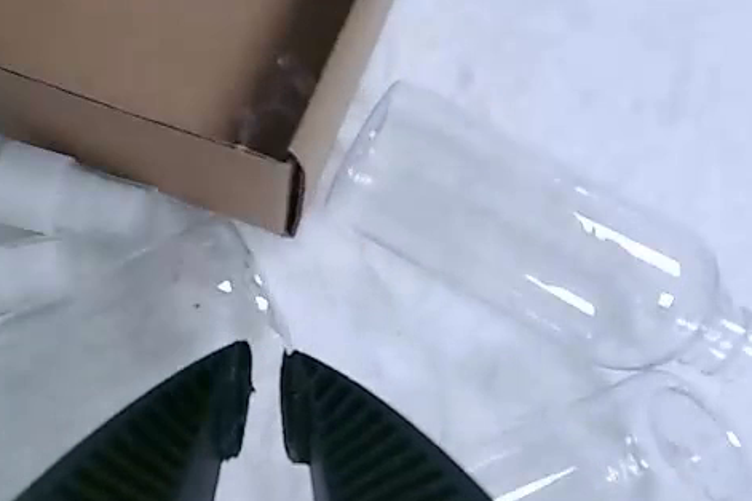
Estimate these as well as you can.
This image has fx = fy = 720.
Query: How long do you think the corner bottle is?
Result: about 12.2 centimeters
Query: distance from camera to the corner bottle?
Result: about 21.4 centimeters
